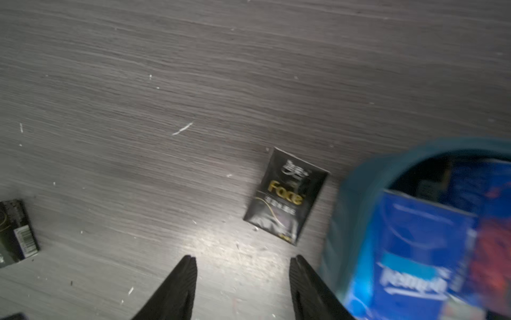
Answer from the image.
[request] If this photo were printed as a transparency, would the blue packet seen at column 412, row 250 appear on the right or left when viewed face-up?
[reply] right
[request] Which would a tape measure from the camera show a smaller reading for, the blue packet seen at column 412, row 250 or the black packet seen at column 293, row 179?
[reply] the blue packet
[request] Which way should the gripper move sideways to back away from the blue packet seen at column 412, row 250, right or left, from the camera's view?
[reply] left
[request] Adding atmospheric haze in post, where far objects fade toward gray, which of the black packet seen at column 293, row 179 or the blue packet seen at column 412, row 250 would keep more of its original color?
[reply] the blue packet
